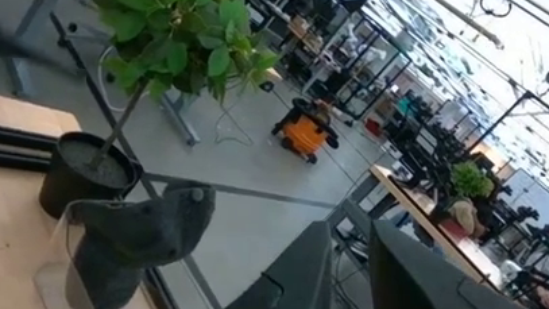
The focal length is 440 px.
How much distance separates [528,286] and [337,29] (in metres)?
3.23

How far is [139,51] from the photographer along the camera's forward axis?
1.658 feet

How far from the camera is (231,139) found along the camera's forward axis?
154.81 inches

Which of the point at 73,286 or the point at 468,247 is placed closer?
the point at 73,286

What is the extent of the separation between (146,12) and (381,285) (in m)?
0.47

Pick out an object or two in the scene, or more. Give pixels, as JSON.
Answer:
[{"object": "clear stand", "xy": [58, 288]}]

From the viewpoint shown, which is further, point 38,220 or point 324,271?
point 38,220

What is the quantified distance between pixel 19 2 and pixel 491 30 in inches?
154.49

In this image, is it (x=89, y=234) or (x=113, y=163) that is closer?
(x=89, y=234)

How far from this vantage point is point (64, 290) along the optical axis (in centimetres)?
55.5

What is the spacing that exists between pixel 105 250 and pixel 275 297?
45.7cm

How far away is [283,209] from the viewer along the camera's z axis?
136.72 inches

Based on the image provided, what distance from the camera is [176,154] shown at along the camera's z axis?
306.1cm

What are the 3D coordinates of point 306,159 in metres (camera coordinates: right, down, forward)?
(0.376, 0.065, 4.896)

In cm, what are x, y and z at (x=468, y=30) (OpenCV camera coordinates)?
(192.1, -122.3, 415.8)

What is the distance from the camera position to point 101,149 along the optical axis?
683 mm

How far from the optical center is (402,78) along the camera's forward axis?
14.860 feet

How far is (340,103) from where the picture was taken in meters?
4.80
